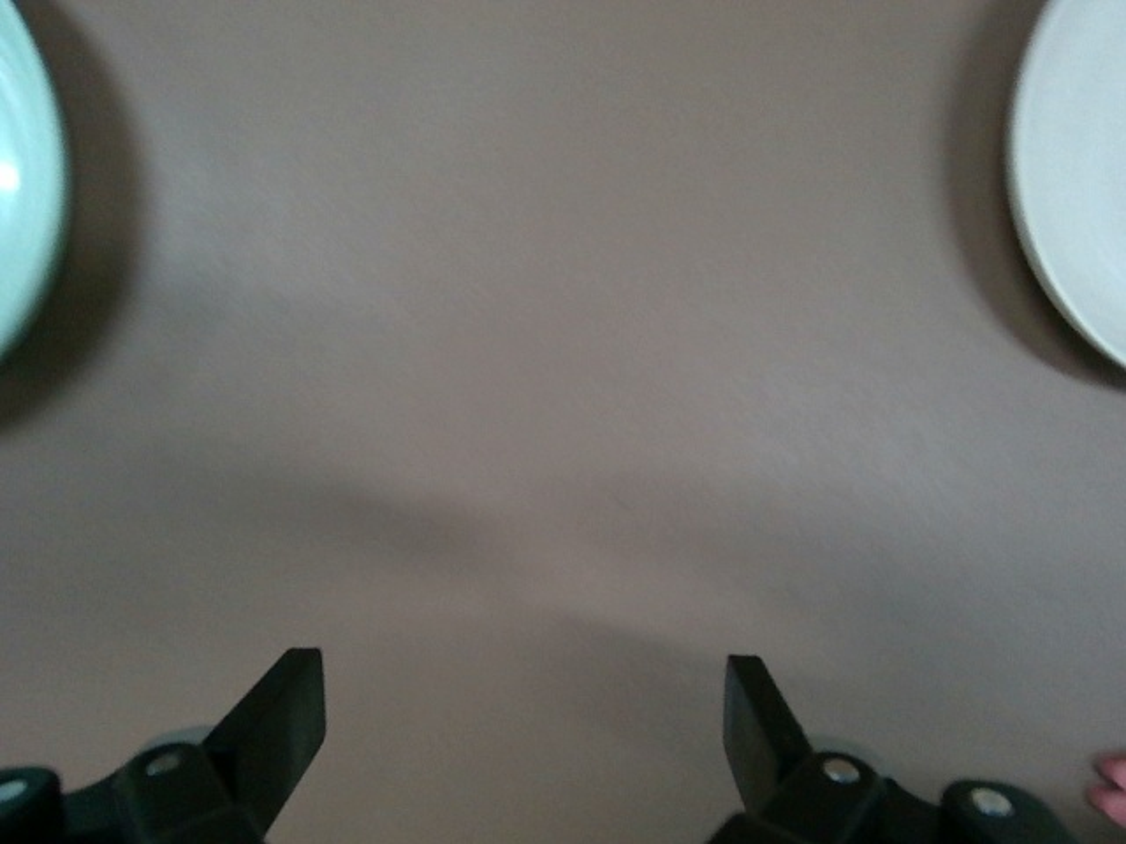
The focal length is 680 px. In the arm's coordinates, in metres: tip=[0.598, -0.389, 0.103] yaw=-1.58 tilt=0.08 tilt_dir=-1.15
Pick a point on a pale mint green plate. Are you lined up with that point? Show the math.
Pale mint green plate: pixel (32, 148)
Spot straight below the gripper: (524, 570)
Gap right in the picture ≈ -0.165 m
Gap up in the picture ≈ 0.158 m
Picture right, in the arm's axes = (cos(yaw), sin(yaw)) = (cos(-1.58), sin(-1.58)) = (-0.009, -1.000)
Picture up, in the arm's axes = (-sin(yaw), cos(yaw)) = (1.000, -0.009)
Move = gap right * picture right + gap up * picture up = -0.165 * (-0.009, -1.000) + 0.158 * (1.000, -0.009) = (0.159, 0.164) m
Target = tip + move = (0.598, -0.389) + (0.159, 0.164) = (0.757, -0.225) m
Distance to move = sqrt(0.159^2 + 0.164^2) = 0.228 m
Lined up (within 0.02 m)? 0.228 >= 0.02, so no
